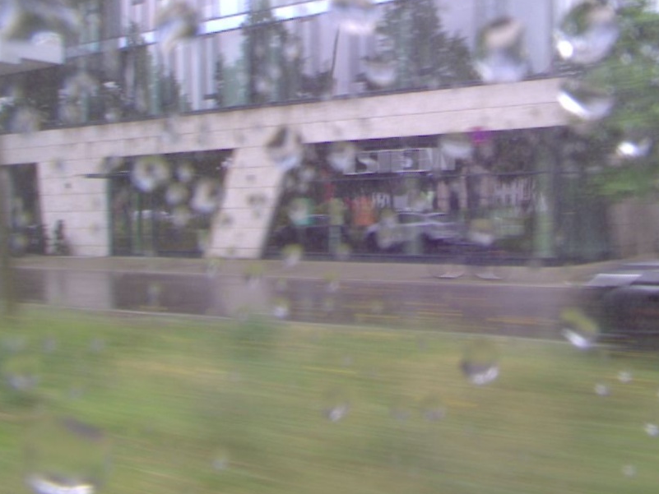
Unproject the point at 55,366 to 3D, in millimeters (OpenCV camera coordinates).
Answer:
(-2173, 914, 6810)

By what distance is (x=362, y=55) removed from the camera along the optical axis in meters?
27.9

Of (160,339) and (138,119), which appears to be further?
(138,119)

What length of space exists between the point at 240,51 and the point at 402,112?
7035 mm

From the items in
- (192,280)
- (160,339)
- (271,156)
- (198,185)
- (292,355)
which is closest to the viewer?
(292,355)

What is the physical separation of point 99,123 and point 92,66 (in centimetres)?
311

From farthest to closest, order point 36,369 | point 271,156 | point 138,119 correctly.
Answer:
point 138,119, point 271,156, point 36,369

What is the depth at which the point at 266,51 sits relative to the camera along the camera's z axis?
2526cm

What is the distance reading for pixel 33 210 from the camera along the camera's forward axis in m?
35.1

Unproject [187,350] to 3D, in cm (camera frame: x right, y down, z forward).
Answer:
(-117, 83, 699)

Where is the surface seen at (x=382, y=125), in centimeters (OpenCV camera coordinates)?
(150, -328, 2248)

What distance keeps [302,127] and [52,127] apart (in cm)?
1252

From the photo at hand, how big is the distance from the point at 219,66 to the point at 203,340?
20.5 m

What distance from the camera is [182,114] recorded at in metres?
27.7

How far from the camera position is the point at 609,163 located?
22139mm

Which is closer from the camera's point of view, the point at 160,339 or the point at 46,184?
the point at 160,339

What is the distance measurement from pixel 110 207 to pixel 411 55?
43.1 ft

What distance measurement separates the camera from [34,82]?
3593cm

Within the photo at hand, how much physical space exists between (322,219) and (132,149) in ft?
26.0

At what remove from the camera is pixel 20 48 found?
3001cm

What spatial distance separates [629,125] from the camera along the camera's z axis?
1747 cm

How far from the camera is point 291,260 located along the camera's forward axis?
2448cm

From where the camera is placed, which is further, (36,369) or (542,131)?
(542,131)
